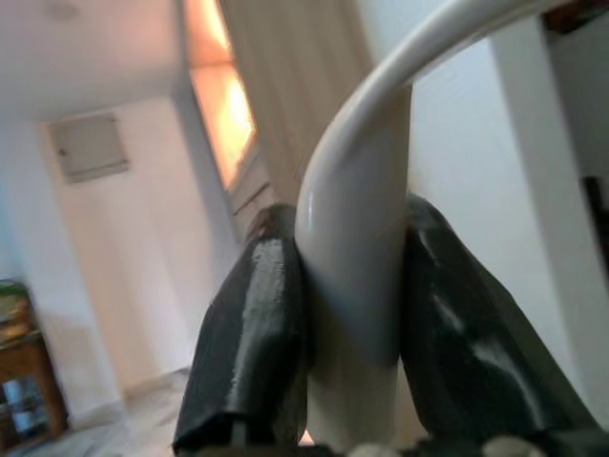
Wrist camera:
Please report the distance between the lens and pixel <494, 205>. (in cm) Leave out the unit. 89.4
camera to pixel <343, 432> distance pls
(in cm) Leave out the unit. 8.3
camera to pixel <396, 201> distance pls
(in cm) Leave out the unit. 6.5
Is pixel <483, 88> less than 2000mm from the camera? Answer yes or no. Yes.
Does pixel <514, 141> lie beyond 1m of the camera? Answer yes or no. No.
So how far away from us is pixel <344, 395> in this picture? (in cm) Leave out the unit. 7.8
